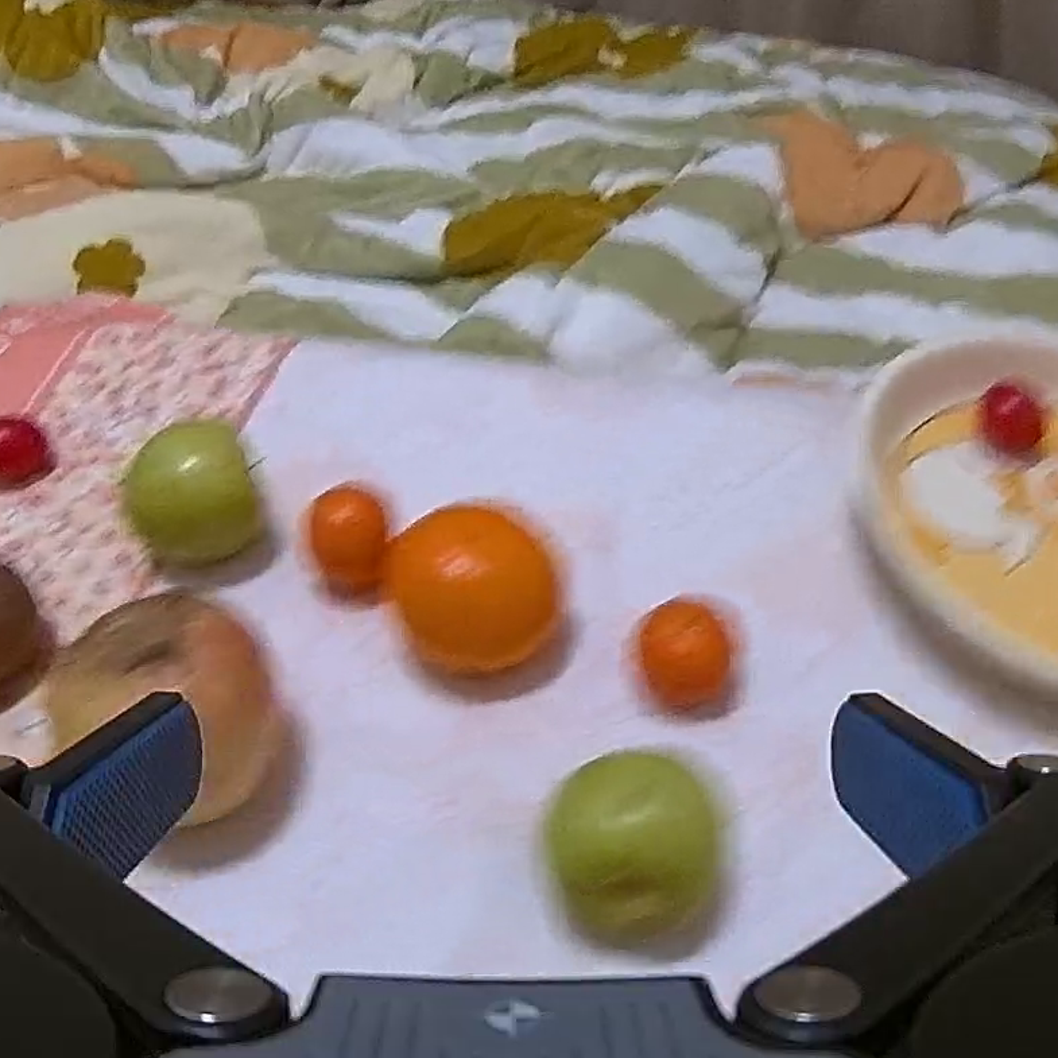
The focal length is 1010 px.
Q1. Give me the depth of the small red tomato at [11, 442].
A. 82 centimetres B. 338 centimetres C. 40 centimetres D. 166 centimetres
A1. C

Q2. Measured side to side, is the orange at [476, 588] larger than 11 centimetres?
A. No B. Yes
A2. A

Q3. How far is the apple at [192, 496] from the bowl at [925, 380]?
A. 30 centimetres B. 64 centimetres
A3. A

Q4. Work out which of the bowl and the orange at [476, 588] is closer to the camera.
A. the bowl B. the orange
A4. B

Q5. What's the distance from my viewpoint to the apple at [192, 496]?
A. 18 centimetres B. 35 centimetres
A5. B

